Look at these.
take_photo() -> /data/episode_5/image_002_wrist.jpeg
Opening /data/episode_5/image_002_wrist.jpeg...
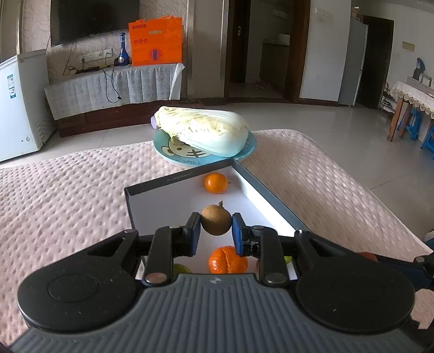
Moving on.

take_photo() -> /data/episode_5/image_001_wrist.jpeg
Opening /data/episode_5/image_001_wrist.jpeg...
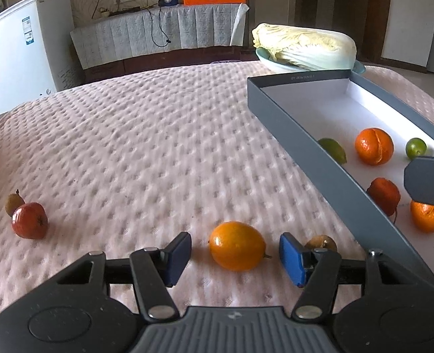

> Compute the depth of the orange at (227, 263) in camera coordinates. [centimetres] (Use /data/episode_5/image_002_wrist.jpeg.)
18.5 cm.
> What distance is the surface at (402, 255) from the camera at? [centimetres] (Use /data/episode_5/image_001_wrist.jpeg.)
11.3 cm.
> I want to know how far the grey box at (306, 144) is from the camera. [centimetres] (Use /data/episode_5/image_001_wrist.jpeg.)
19.6 cm.
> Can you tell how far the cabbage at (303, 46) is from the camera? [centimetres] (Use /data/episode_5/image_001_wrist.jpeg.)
36.5 cm.
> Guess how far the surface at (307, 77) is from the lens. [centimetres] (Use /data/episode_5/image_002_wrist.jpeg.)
216.6 cm.
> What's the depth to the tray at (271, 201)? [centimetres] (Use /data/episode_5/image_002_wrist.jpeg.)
25.6 cm.
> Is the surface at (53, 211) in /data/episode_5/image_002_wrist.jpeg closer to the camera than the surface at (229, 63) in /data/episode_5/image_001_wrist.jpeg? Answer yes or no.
Yes.
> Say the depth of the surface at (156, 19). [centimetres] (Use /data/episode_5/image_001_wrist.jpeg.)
134.8 cm.
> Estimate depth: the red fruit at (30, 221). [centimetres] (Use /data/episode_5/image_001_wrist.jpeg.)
16.5 cm.
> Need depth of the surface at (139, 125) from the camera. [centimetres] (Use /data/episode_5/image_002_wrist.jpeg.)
159.6 cm.
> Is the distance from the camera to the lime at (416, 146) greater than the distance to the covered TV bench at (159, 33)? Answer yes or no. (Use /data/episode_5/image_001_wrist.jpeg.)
No.
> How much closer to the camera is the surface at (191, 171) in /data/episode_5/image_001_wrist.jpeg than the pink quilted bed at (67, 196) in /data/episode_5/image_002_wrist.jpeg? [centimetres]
5.7 cm.
